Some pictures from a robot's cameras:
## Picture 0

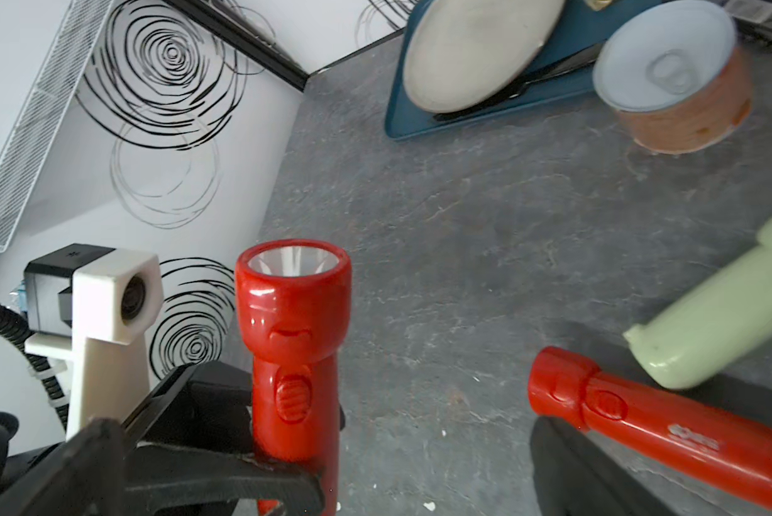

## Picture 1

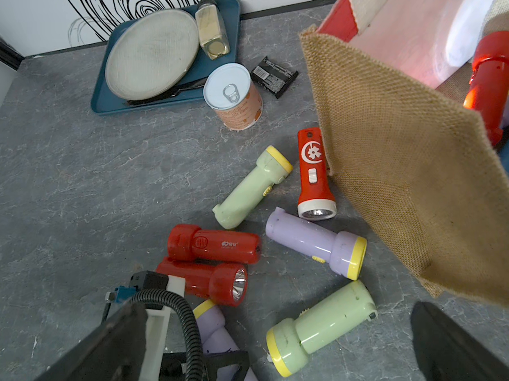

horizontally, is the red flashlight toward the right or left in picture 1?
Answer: right
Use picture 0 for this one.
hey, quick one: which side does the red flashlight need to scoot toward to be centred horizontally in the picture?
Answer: left
